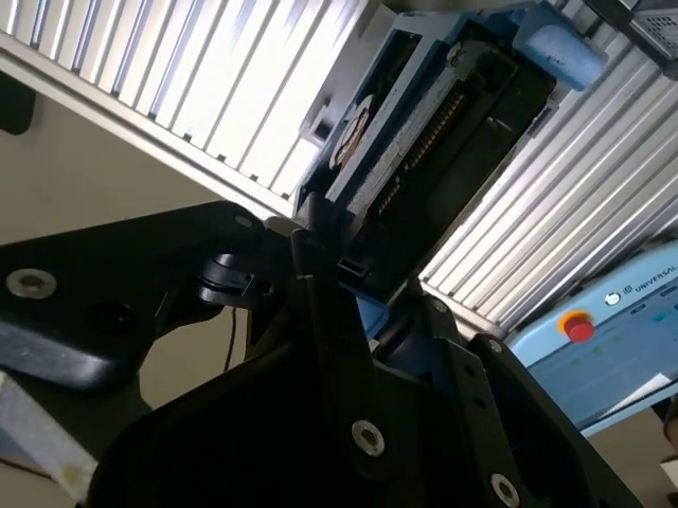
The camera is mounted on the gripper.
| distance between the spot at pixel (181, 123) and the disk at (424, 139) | 38.4 centimetres |
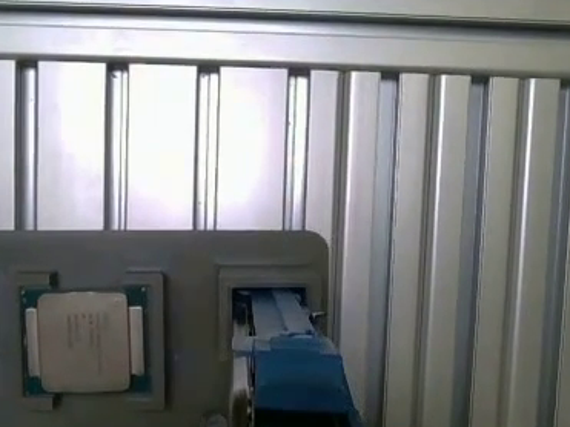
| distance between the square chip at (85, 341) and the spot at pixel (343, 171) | 13.2 centimetres |
